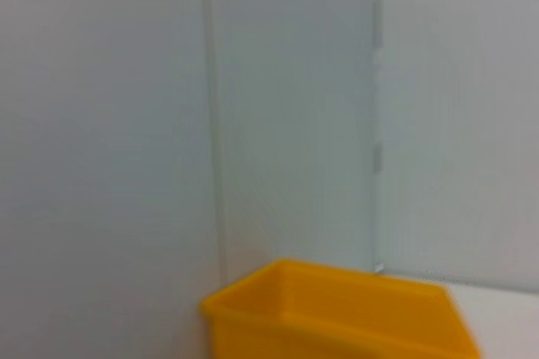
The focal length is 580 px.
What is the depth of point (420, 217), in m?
0.89
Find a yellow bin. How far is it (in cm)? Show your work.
Pixel: (300, 327)
Opposite edges: (211, 329), (466, 329)
Apparent size = 466 - 211 = 255 px
True size ≈ 23.5 cm
Distance from the camera = focal length * true size / apparent size = 580 * 23.5 / 255 = 53.5 cm
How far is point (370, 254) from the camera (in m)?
0.86
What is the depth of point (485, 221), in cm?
83.3
